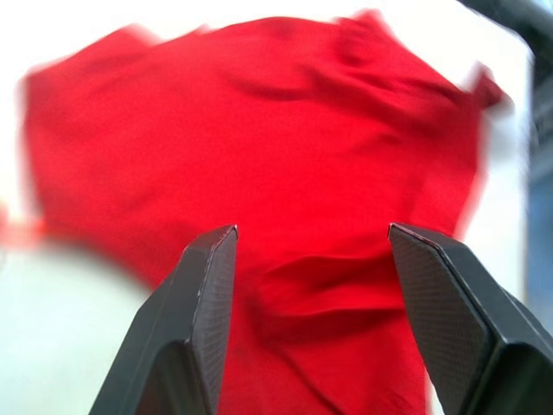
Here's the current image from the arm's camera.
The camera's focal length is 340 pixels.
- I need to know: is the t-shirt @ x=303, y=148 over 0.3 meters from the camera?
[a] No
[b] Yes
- [a] No
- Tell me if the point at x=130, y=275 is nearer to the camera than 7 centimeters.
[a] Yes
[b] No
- [b] No
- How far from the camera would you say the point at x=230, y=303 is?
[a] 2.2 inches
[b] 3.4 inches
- [b] 3.4 inches
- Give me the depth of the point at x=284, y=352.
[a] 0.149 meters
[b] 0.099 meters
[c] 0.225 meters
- [a] 0.149 meters
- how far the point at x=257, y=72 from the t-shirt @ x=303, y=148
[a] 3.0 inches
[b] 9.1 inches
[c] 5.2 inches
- [a] 3.0 inches
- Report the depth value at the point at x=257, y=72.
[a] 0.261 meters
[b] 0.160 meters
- [a] 0.261 meters
